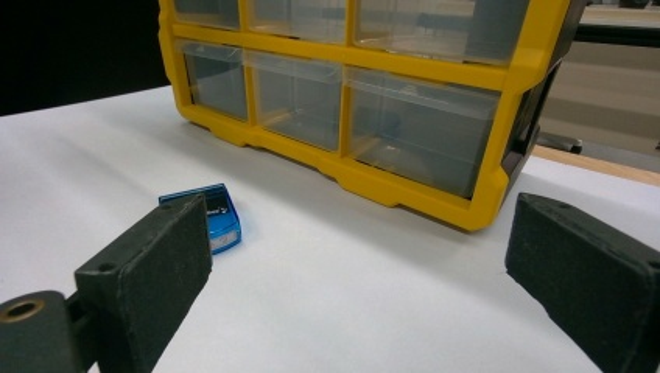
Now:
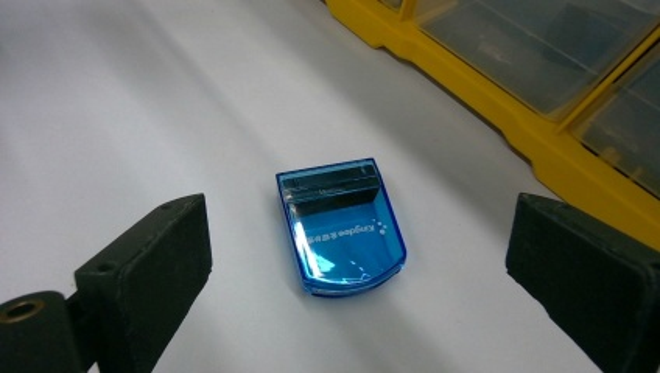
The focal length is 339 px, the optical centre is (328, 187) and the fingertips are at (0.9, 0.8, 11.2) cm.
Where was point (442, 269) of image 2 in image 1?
[274, 236]
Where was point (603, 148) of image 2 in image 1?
[372, 161]
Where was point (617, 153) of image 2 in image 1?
[379, 161]
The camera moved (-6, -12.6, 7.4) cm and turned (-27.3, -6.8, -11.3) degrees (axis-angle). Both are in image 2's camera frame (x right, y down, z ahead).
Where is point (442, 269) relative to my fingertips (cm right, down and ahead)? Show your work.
Same point in image 1: (274, 236)
Lens distortion: small
Corrected for the turn = (274, 236) rotated by (27.3, 6.8, 11.3) degrees = (321, 63)
Shift in y = 63 − 269 = -206 px
Pixels from centre = 63 − 187 = -124 px
Depth = (focal length × move down − pixels from centre × move ahead) ÷ shift = (339 × (-12.6) − (-124) × 7.4) ÷ (-206) = (-4271.4 − (-917.6)) ÷ (-206) = -3353.8 ÷ (-206) = 16.3 cm
Right of the camera = (x − centre x) × depth ÷ focal length = (442 − 328) × 16.3 ÷ 339 = 5.5 cm
Down from the camera = (y − centre y) × depth ÷ focal length = (269 − 187) × 16.3 ÷ 339 = 3.9 cm
Offset = (right, down, depth) − fingertips = (5.5, 3.9, 16.3) − (0.9, 0.8, 11.2) = (4.6, 3.1, 5.1) cm
Between the fingers? no
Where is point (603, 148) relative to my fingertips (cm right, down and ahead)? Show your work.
Same point in image 1: (372, 161)
Lens distortion: small
Corrected for the turn = (372, 161) rotated by (27.3, 6.8, 11.3) degrees = (449, -8)
Shift in y = -8 − 148 = -156 px
Pixels from centre = -8 − 187 = -195 px
Depth = (focal length × move down − pixels from centre × move ahead) ÷ shift = (339 × (-12.6) − (-195) × 7.4) ÷ (-156) = (-4271.4 − (-1443)) ÷ (-156) = -2828.4 ÷ (-156) = 18.1 cm
Right of the camera = (x − centre x) × depth ÷ focal length = (603 − 328) × 18.1 ÷ 339 = 14.7 cm
Down from the camera = (y − centre y) × depth ÷ focal length = (148 − 187) × 18.1 ÷ 339 = -2.1 cm
Offset = (right, down, depth) − fingertips = (14.7, -2.1, 18.1) − (0.9, 0.8, 11.2) = (13.8, -2.9, 6.9) cm
Between the fingers? no
